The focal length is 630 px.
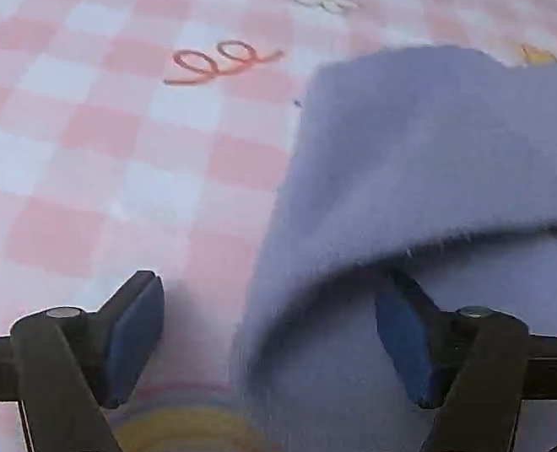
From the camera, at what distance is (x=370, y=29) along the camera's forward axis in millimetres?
323

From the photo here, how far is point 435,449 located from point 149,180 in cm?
15.7

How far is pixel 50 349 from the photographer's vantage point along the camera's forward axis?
90 mm

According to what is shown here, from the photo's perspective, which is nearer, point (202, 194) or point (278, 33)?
point (202, 194)

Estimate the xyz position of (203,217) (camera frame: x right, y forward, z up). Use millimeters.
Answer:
(-24, 201, 2)

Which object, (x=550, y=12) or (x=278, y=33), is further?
(x=550, y=12)

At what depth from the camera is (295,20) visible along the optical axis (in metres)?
0.311

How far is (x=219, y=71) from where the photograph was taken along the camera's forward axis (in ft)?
0.858

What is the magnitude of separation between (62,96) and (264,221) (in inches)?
3.65

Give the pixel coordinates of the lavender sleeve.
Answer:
(408,174)

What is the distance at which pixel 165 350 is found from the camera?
0.163 metres

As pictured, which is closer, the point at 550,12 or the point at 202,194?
the point at 202,194

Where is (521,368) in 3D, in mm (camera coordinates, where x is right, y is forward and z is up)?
(34, 84, -21)

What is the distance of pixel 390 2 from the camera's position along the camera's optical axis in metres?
0.357

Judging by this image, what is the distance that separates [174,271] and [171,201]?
1.14 inches

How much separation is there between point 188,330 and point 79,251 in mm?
41

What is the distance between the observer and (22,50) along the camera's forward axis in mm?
242

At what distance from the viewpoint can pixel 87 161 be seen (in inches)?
8.11
